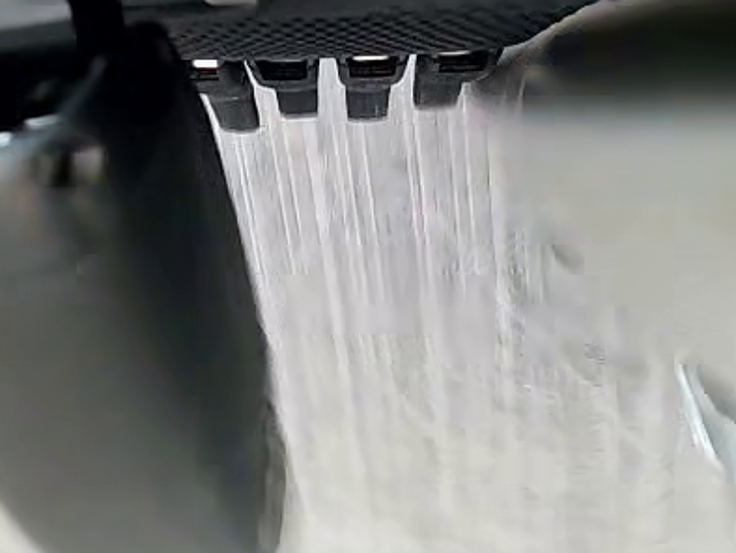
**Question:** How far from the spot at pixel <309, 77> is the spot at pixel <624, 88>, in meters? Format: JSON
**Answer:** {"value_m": 0.095}

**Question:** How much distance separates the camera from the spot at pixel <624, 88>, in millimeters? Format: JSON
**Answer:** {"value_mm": 162}

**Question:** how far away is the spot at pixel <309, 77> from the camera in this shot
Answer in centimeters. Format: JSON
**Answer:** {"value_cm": 12.2}

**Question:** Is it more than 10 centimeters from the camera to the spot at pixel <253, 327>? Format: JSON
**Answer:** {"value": false}

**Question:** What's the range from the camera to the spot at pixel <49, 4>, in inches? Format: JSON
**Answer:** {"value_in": 1.7}

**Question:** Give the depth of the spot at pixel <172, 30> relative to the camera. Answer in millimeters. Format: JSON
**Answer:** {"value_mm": 64}

